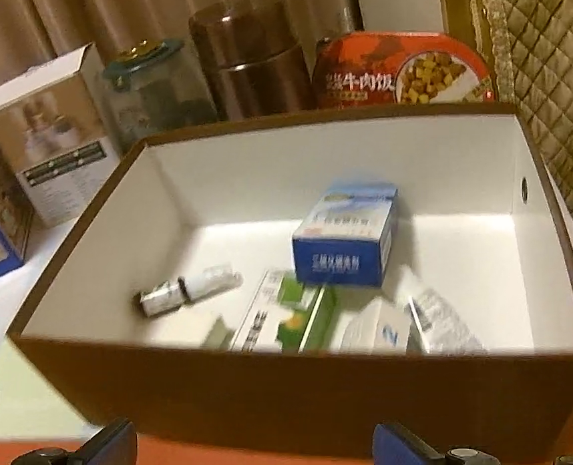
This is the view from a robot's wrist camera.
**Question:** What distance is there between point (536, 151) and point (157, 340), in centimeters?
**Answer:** About 33.9 cm apart.

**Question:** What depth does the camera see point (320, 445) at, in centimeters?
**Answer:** It's 28.9 cm away.

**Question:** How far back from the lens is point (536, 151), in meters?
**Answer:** Estimated at 0.319 m.

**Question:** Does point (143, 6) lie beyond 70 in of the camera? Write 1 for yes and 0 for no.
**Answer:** 0

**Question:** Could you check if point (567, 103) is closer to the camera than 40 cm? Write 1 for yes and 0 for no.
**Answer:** 0

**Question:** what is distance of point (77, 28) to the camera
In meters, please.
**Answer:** About 1.304 m from the camera.

